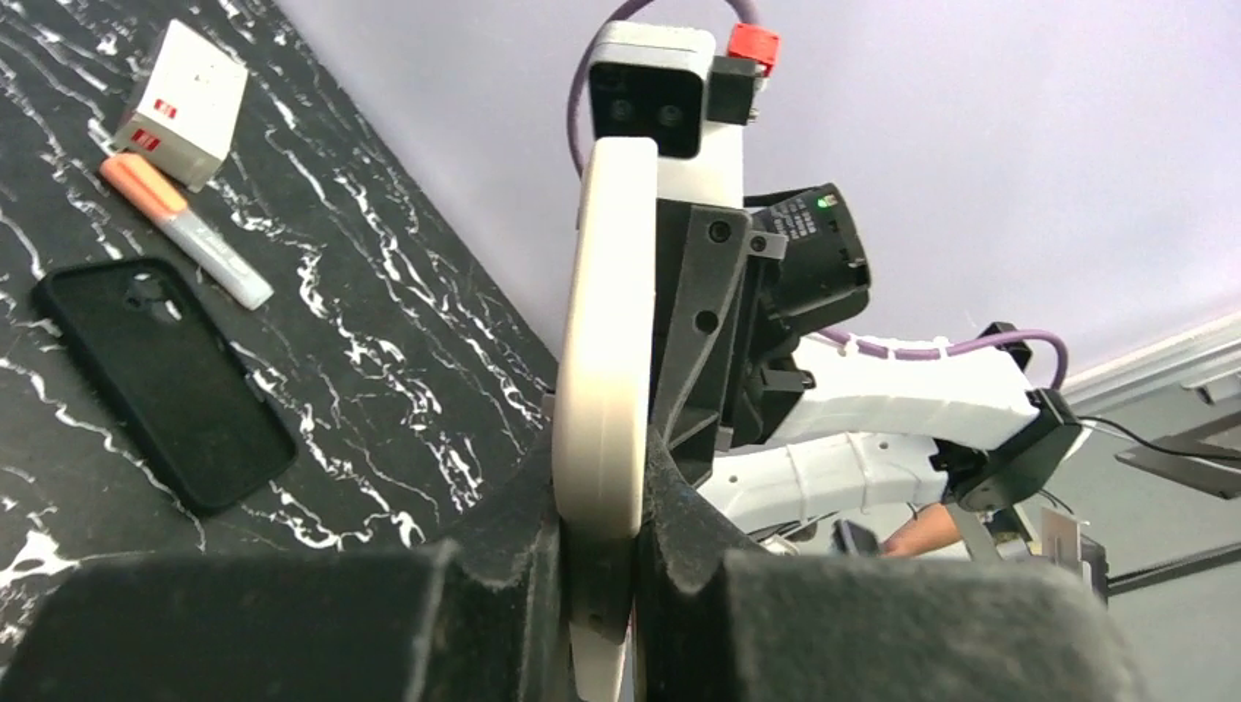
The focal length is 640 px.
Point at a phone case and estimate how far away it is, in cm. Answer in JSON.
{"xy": [166, 372], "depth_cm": 35.3}
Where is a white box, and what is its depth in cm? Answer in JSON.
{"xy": [179, 120], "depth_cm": 40.4}
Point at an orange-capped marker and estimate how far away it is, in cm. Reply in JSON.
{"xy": [126, 168], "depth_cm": 37.7}
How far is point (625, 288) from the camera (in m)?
0.09
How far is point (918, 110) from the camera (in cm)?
60.3
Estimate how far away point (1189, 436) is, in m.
0.70
